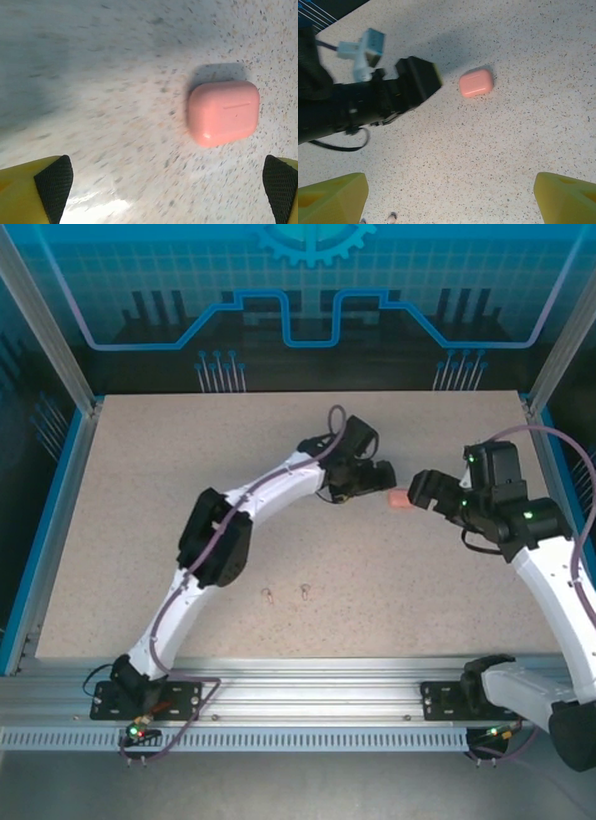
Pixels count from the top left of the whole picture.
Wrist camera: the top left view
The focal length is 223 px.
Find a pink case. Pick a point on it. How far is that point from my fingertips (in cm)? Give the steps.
Where the fingertips would meet: at (167, 168), depth ≈ 9.3 cm
Pink case: at (224, 112), depth ≈ 14.7 cm
Forward = object depth − fingertip depth = 14.7 − 9.3 = 5.4 cm
Right of the fingertips ≈ 3.8 cm
Down from the fingertips ≈ -1.7 cm
Straight-line distance = √(forward² + right² + down²) = √(5.4² + 3.8² + (-1.7)²) = 6.8 cm
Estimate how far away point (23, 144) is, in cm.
11.2
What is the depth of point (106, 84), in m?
0.129
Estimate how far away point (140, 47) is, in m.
0.136
